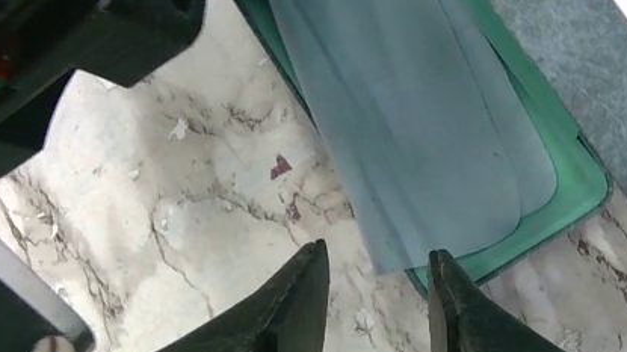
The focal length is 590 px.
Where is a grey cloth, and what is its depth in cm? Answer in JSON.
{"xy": [440, 154], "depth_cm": 19.1}
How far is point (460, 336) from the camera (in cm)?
8.9
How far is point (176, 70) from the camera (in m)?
0.226
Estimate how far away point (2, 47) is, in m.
0.097
